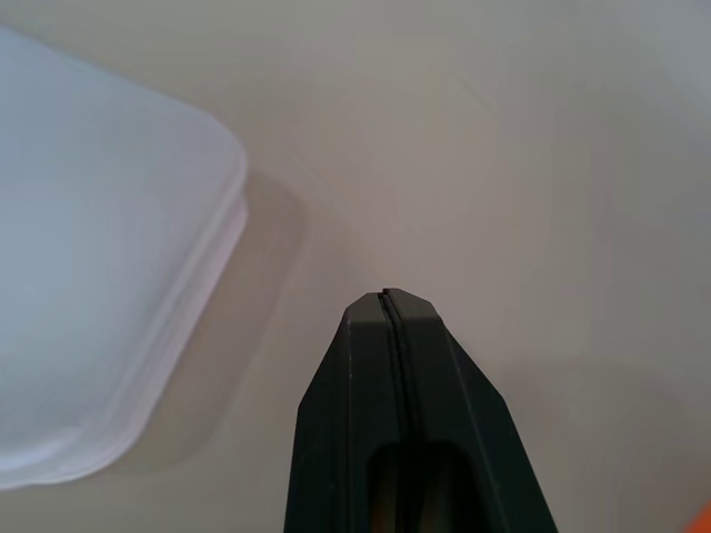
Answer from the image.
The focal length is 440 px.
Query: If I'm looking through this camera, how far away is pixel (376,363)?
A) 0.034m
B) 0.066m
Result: B
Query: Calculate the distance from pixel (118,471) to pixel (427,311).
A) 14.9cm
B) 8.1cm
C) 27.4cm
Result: B
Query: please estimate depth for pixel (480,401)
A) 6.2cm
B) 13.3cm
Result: A
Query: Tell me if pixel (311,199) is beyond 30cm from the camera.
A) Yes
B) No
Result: B
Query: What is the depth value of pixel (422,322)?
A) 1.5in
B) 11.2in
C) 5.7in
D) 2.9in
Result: D
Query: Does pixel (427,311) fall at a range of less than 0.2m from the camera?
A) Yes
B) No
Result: A
